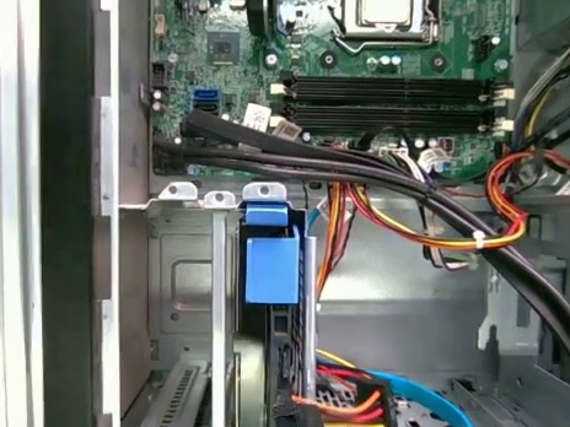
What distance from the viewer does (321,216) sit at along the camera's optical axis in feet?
0.950

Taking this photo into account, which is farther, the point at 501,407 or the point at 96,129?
the point at 501,407

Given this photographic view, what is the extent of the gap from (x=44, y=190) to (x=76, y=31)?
5.8 cm

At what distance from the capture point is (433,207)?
0.903 ft

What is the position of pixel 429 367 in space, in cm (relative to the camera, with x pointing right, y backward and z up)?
(10.6, -35.5, -11.3)

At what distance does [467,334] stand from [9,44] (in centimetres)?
39.0

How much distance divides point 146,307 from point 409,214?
0.644 ft

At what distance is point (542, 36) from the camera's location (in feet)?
1.060

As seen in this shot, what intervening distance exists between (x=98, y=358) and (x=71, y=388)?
0.014 metres

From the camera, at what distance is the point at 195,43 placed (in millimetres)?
328

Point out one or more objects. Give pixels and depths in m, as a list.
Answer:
- disk [270, 268]: 0.192 m

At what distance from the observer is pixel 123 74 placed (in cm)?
27.3

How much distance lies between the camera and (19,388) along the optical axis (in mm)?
343

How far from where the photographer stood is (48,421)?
172mm

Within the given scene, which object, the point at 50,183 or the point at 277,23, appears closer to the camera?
the point at 50,183

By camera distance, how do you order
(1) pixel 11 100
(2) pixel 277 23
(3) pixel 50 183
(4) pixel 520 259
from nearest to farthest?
(3) pixel 50 183 < (4) pixel 520 259 < (2) pixel 277 23 < (1) pixel 11 100

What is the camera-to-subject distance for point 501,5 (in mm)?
338

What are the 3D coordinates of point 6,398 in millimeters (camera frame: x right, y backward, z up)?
(-205, -343, -136)
